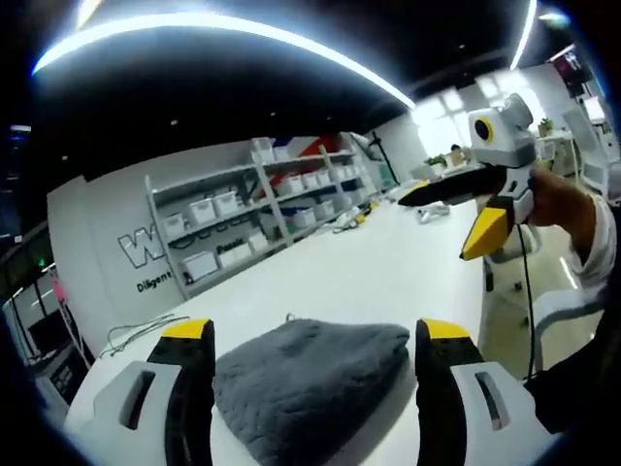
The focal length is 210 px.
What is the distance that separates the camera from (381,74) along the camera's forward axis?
298.0cm

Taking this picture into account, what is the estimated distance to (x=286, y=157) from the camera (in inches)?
122.51

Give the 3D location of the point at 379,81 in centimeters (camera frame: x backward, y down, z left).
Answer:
(-274.0, -259.7, -112.6)

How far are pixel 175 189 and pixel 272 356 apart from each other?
2480 millimetres

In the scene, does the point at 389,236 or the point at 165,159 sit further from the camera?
the point at 165,159

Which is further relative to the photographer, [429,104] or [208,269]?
[429,104]

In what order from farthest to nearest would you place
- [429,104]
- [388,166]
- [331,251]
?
[429,104], [388,166], [331,251]

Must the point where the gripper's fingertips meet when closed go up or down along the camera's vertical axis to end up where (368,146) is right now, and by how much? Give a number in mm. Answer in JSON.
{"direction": "up", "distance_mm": 952}

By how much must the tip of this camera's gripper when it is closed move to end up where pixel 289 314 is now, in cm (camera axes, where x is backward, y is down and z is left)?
(-29.9, 12.6, 5.1)

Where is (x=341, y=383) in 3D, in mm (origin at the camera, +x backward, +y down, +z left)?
(-124, 113, -20)

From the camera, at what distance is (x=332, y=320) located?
0.336 meters

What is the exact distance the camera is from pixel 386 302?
12.71 inches

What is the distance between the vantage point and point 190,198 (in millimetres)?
2484

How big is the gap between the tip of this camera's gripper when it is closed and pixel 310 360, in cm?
8.7

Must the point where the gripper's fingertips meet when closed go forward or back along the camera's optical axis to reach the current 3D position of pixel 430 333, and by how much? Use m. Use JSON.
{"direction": "back", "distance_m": 0.044}

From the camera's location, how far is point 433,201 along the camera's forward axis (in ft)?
0.782

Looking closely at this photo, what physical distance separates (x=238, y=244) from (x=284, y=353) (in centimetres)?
293.8

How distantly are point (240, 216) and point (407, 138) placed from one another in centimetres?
466.5

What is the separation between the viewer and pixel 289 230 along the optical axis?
335.6cm

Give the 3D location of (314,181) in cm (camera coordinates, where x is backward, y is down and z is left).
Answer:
(-334.5, -84.2, -0.9)

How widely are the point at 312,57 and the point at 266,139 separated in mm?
1439

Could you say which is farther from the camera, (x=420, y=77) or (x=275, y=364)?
(x=420, y=77)

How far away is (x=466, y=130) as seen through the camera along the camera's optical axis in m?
3.703

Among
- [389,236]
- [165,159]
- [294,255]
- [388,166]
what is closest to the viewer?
[389,236]

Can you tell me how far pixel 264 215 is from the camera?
3.303m

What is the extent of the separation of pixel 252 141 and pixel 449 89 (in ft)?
16.830

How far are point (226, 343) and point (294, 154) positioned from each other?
4032 mm
